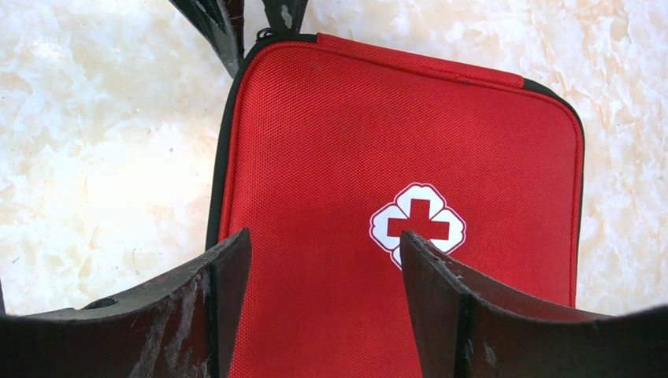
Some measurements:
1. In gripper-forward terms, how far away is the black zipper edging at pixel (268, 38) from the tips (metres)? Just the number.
0.134
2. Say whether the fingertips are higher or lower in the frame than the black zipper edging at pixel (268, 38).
Lower
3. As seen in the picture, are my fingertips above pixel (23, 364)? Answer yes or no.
Yes
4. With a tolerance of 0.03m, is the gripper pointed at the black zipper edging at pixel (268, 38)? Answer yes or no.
No
